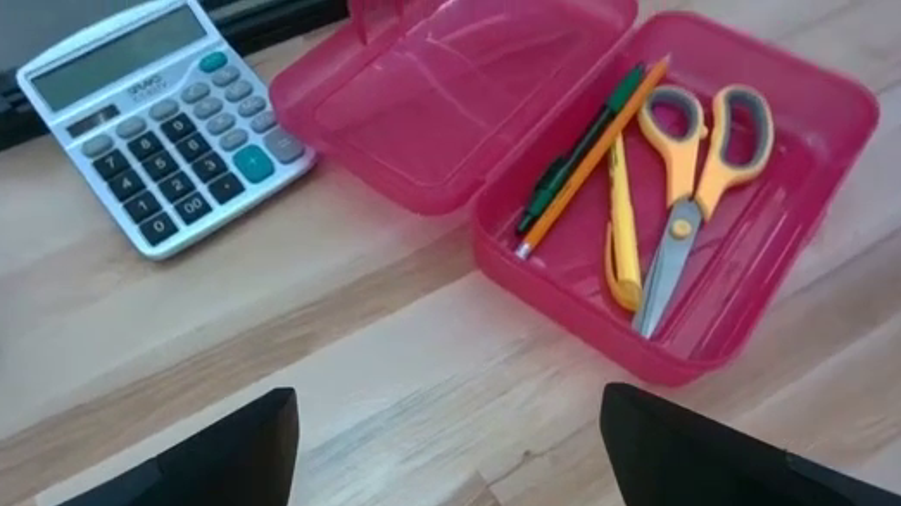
How far is the red case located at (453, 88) from where the fingertips are?
Answer: 29.1 cm
How far is the yellow-handled scissors from where the fingertips are?
Answer: 26.3 cm
How far is the yellow pen from where the fingertips are?
Answer: 21.4 cm
How far is the grey calculator from where the fingertips are?
Answer: 31.3 cm
